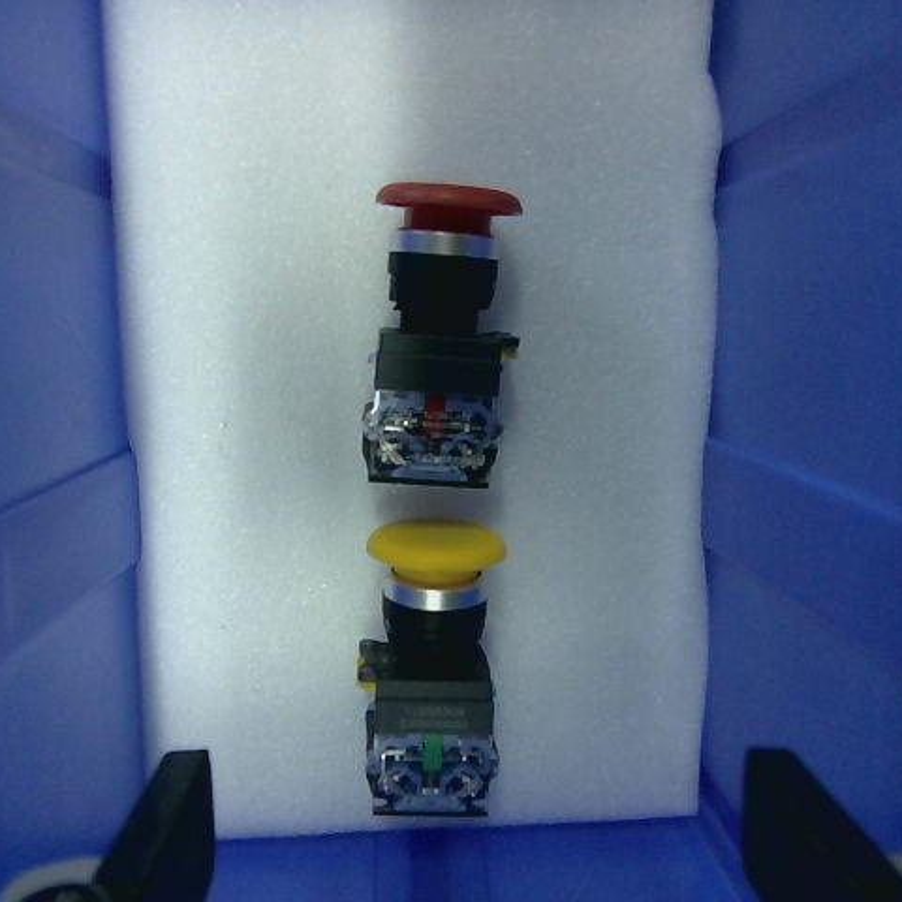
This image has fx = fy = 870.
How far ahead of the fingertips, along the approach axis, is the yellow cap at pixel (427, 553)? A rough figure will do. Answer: 8cm.
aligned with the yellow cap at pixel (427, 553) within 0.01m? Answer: No.
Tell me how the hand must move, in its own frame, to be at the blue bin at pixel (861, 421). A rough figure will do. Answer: Right by 8cm, up by 6cm, forward by 2cm.
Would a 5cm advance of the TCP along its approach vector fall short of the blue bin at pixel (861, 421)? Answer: No.
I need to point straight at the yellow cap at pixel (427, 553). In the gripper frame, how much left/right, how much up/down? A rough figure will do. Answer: Left by 1cm, up by 2cm.
